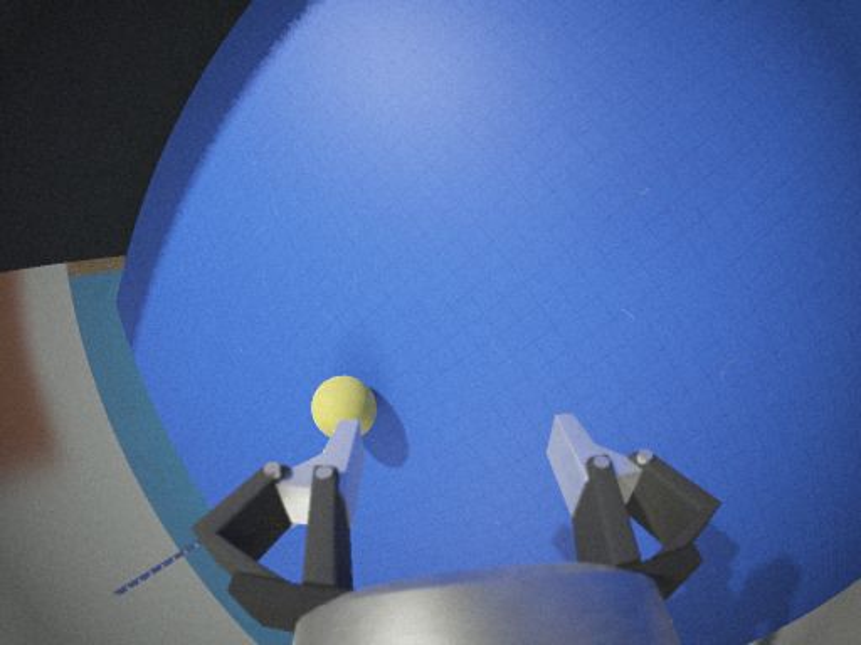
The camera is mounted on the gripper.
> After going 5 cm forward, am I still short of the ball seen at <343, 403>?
yes
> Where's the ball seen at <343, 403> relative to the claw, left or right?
left
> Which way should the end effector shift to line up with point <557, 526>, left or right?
right
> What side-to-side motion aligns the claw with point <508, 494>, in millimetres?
right 42 mm
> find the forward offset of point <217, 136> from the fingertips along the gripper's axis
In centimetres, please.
23.4 cm
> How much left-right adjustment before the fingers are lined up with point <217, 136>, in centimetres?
left 21.2 cm
